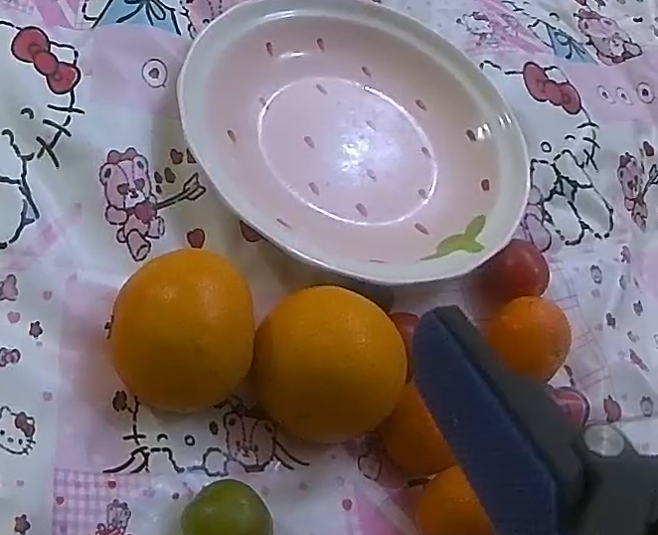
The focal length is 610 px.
* **the empty pink plate at (350, 155) vs the small green fruit at (226, 521) farther:** the empty pink plate
* **distance from camera to the surface at (657, 328):** 32.0cm
* **range the surface at (657, 328) to the empty pink plate at (350, 155):** 21.0cm
* **estimated depth of the surface at (12, 0):** 27.9cm
